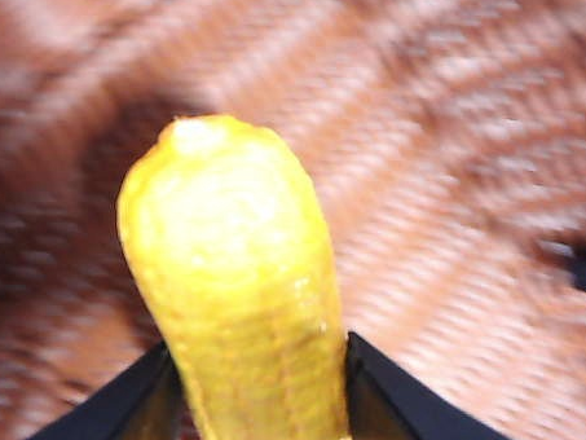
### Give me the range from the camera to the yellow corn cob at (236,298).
The yellow corn cob at (236,298) lies at roughly 124 millimetres from the camera.

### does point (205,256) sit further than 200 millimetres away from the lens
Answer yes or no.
no

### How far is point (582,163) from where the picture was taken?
Seen from the camera, point (582,163) lies at a depth of 171 millimetres.

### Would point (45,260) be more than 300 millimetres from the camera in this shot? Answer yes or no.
no

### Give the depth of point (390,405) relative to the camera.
In camera coordinates, point (390,405) has a depth of 122 millimetres.

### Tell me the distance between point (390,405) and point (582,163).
Point (390,405) and point (582,163) are 95 millimetres apart.

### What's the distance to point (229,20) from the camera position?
Point (229,20) sits 160 millimetres from the camera.

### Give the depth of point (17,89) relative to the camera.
From the look of it, point (17,89) is 151 millimetres from the camera.

